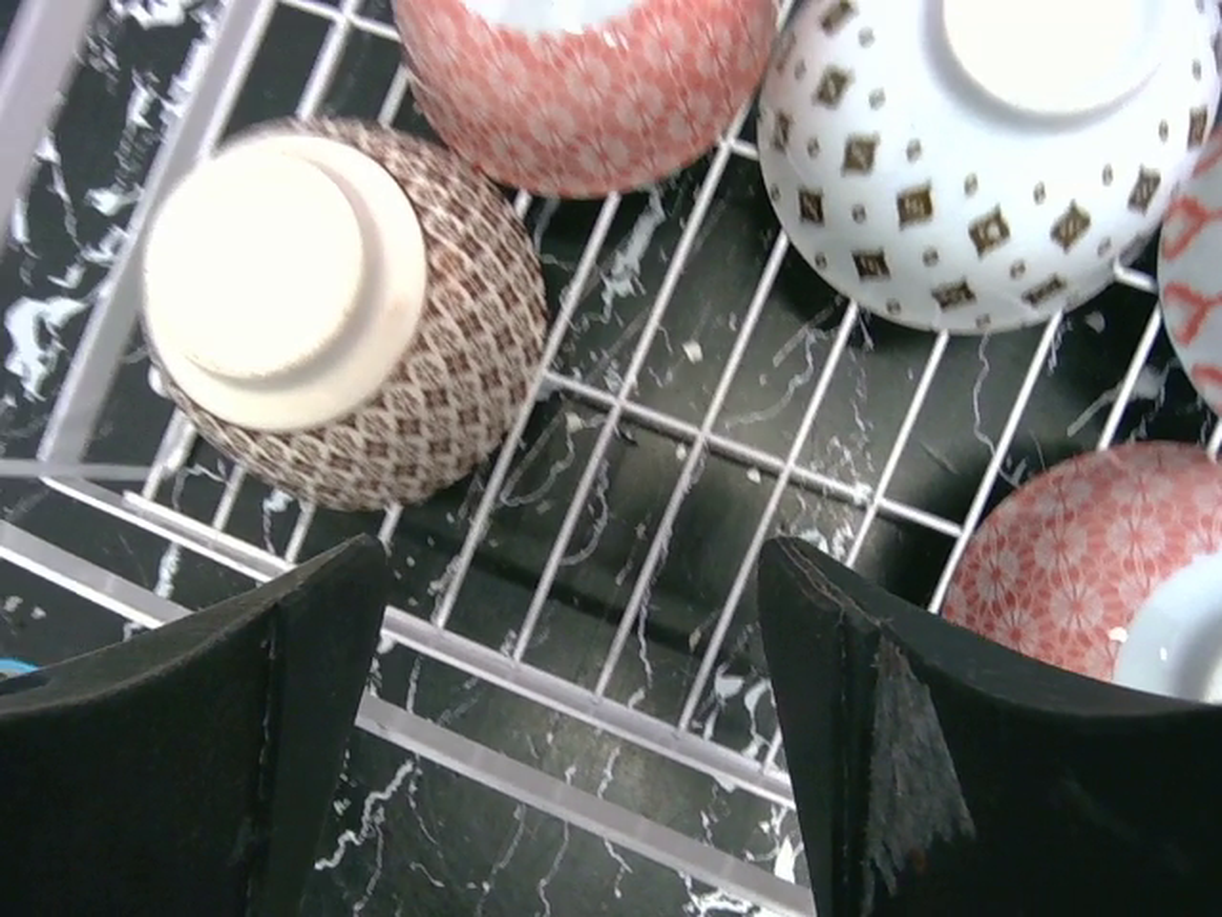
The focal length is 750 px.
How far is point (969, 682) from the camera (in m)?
0.07
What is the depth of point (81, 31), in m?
0.19
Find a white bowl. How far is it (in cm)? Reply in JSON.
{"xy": [969, 157], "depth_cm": 16.9}
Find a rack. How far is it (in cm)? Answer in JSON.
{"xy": [239, 29], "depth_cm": 23.5}
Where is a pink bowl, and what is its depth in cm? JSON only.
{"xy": [592, 109], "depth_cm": 19.4}
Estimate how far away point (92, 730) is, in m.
0.06
